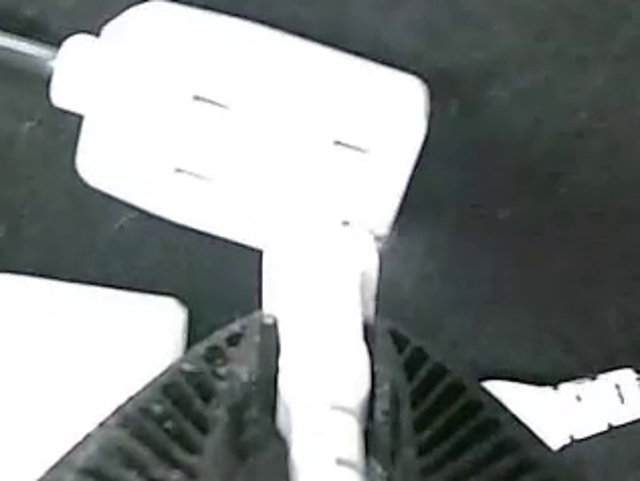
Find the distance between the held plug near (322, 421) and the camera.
4.8 inches
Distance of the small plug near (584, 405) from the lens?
6.7 inches
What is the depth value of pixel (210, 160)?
5.8 inches
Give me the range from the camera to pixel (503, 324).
6.7 inches
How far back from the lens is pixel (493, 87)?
5.9 inches
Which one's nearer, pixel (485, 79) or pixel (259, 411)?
pixel (259, 411)
